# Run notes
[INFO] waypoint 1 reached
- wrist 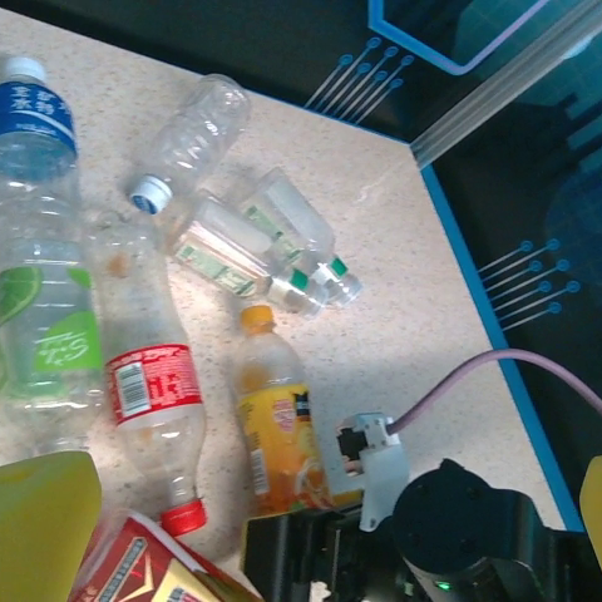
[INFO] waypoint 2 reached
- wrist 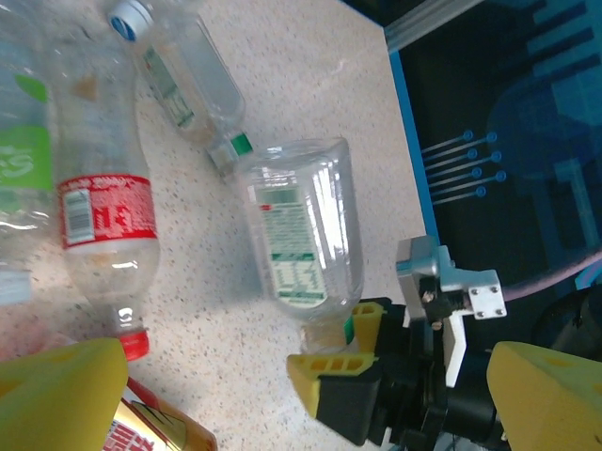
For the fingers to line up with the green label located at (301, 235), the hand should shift 0.003 metres left.
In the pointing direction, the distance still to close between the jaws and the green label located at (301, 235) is 0.108 metres.
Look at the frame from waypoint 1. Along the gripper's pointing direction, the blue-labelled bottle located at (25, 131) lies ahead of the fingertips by 0.294 metres.
